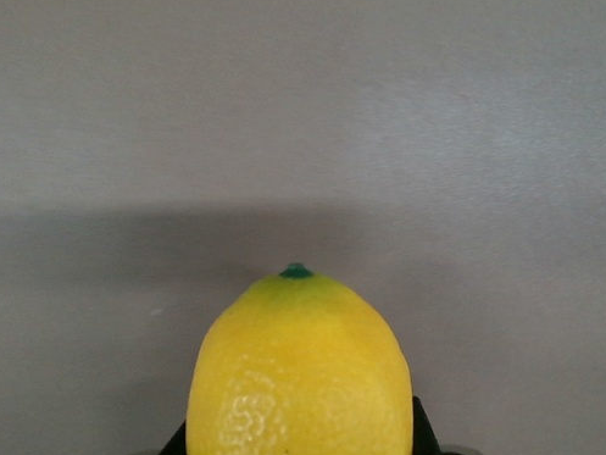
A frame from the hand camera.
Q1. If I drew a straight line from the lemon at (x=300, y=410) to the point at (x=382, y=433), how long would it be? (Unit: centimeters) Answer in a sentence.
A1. Measured in 3D, the distance from the lemon at (x=300, y=410) to the point at (x=382, y=433) is 2 cm.

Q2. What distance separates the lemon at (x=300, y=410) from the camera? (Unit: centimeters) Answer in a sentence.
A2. The range from the camera to the lemon at (x=300, y=410) is 10 cm.

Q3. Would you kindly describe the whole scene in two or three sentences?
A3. A yellow lemon with a small green tip sits at the bottom centre of the view, with dark parts, probably of the gripper, just visible on either side of it. Behind it is a plain grey surface with a soft shadow on the left and a faint patch of reflected light at the upper right.

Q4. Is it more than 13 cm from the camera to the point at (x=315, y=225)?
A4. yes

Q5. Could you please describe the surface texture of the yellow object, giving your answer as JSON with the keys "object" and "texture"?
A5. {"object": "lemon", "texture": "dimpled and slightly shiny"}

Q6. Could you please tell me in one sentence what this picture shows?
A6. The picture shows a yellow lemon with a green tip at the bottom of the view, in front of a plain grey surface.

